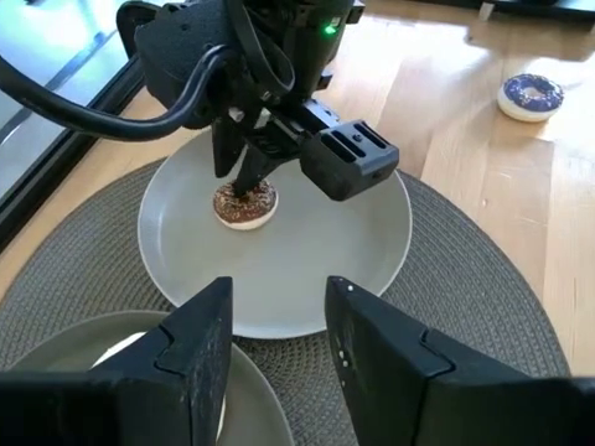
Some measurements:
Would a person facing the camera need to reach to their right to get the tiny donut seen at column 529, row 94?
Answer:
No
If something were placed exactly halfway between the tiny donut seen at column 529, row 94 and the chocolate donut seen at column 243, row 212, would it appear to the right of the tiny donut seen at column 529, row 94?
Answer:
No
Working up from the photo's lower edge, would the tiny donut seen at column 529, row 94 be met later than the chocolate donut seen at column 243, row 212?
Answer:
Yes
